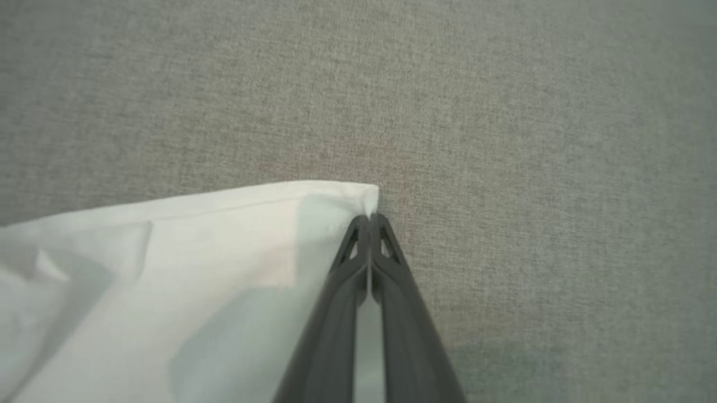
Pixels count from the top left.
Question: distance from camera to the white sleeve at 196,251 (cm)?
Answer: 9.3 cm from the camera.

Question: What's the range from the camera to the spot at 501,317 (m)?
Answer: Somewhere near 0.109 m.

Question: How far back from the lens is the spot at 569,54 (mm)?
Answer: About 135 mm.

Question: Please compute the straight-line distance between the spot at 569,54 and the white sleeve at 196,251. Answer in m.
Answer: About 0.190 m.

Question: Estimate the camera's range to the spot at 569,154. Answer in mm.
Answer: 125 mm.

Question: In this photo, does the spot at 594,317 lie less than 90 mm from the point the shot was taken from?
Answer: no

